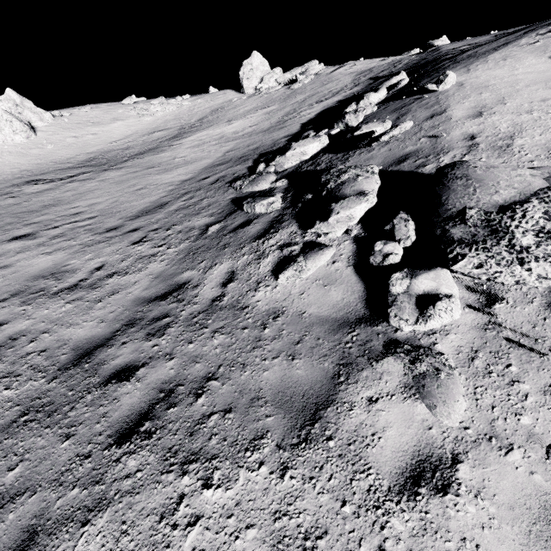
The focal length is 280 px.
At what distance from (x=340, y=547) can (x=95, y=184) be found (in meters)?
17.5

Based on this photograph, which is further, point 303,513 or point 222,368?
point 222,368

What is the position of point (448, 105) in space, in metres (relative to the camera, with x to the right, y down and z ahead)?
(4.79, -4.72, 7.64)

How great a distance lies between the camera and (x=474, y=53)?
10734 mm

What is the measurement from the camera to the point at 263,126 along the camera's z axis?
1688 centimetres

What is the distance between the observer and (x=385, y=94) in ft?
33.1

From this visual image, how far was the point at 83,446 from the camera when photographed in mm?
3393

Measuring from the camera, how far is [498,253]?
11.2 ft

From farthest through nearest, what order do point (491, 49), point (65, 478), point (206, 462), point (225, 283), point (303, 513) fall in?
point (491, 49) → point (225, 283) → point (65, 478) → point (206, 462) → point (303, 513)

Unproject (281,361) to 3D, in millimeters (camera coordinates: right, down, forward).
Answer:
(76, 1162, 3736)

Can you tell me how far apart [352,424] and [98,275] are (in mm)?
6891

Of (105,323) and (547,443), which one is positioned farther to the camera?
(105,323)

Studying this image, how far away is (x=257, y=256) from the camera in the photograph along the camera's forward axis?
560 cm

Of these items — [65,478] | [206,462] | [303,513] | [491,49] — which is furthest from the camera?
[491,49]

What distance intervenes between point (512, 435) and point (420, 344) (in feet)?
3.75

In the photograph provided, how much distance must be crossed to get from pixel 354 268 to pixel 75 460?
457cm

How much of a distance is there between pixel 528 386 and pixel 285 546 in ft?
9.20

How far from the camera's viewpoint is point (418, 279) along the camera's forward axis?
376 centimetres

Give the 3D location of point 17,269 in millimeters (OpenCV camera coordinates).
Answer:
(-7495, -163, 8008)

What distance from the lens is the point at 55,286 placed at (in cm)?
694

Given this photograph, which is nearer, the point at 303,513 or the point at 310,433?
the point at 303,513

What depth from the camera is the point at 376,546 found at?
2219 millimetres

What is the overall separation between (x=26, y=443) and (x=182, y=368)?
2.13 metres
